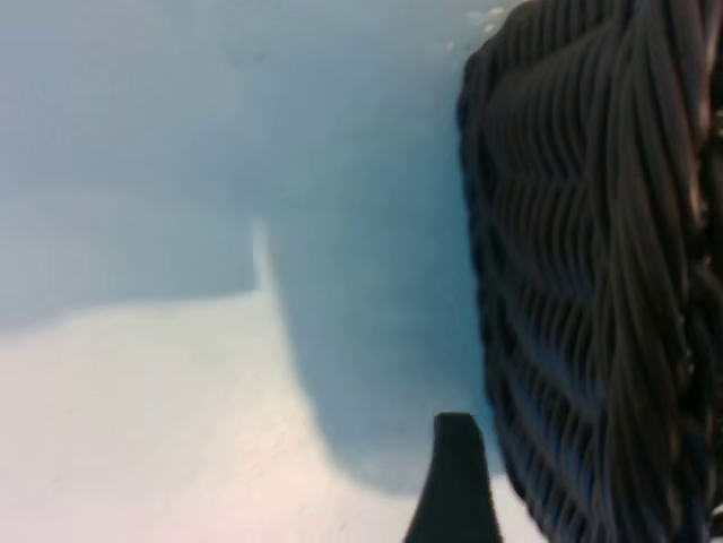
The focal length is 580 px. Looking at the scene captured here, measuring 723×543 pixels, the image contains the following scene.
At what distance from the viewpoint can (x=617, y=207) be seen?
0.281 ft

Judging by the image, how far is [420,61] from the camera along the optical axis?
5.96 inches

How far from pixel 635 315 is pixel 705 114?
1.11 inches

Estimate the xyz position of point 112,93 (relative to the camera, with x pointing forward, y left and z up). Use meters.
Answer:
(0.125, 0.054, 0.035)

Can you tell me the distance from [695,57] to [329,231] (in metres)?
0.09

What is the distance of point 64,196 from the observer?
0.12 m

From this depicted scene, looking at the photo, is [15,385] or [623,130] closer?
[623,130]

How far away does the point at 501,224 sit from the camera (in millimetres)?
142

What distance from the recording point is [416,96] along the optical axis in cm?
15.2

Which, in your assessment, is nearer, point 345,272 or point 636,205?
point 636,205

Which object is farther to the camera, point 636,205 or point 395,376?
point 395,376

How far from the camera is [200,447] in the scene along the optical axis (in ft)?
0.47

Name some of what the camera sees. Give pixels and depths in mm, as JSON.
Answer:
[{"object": "outer wall", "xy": [586, 283], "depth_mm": 103}]

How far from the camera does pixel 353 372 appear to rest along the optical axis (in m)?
0.16

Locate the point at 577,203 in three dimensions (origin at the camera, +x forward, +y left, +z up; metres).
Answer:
(0.104, -0.037, 0.010)

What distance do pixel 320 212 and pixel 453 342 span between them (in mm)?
55

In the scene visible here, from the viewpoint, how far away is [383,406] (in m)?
0.16

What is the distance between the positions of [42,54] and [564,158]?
0.343 feet
